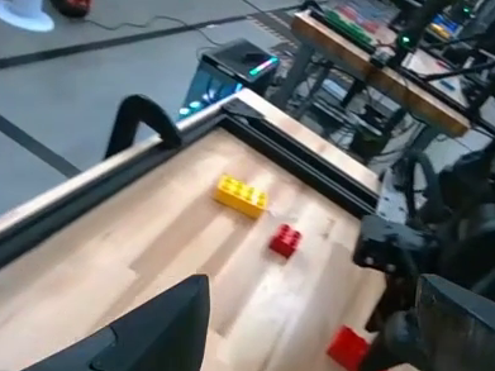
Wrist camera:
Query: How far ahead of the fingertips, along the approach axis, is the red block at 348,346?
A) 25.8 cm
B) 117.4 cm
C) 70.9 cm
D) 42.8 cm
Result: A
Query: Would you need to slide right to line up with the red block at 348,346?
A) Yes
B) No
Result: A
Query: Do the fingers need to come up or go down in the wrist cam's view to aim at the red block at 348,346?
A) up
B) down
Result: B
